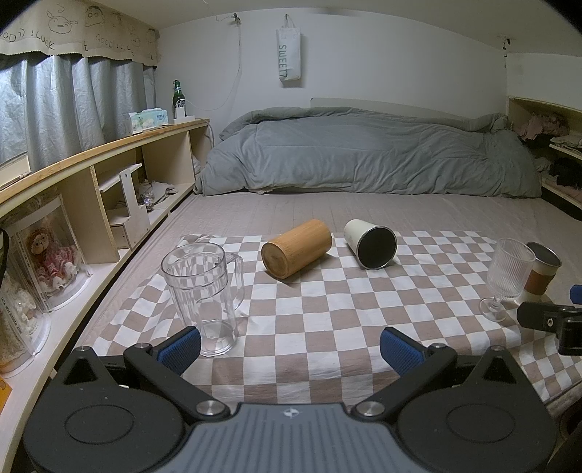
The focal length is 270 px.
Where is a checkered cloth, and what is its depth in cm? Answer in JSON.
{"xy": [310, 332], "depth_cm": 36.6}
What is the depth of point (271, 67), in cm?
116.0
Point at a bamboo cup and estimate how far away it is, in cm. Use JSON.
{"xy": [295, 248], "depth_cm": 45.3}
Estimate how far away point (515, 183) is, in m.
1.047
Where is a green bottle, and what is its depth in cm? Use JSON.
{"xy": [178, 100], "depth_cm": 115.7}
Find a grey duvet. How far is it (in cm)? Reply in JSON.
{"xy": [352, 150], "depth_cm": 109.5}
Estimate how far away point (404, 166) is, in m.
1.101
